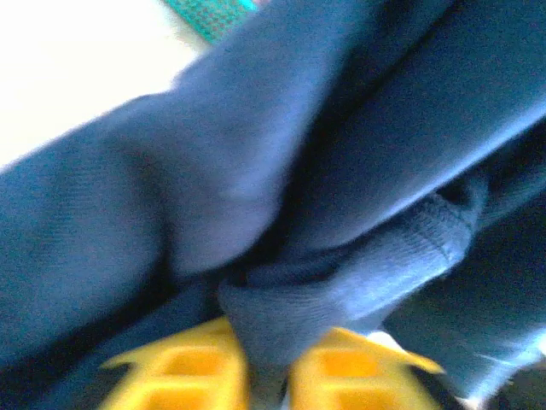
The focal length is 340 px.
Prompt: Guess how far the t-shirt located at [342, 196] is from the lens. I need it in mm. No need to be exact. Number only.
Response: 66

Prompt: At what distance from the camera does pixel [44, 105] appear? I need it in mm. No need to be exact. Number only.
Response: 326

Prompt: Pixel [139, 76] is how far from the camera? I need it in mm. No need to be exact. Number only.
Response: 398

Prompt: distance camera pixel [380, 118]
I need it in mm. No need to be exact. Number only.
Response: 62

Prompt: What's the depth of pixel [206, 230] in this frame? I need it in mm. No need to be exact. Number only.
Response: 68

